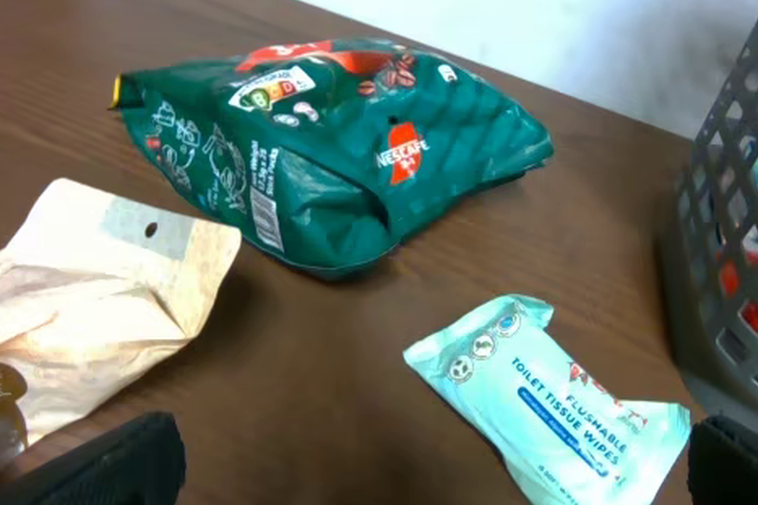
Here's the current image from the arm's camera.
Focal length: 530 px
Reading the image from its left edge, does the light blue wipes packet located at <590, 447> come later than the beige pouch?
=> Yes.
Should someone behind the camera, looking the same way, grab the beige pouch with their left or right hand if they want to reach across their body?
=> Right.
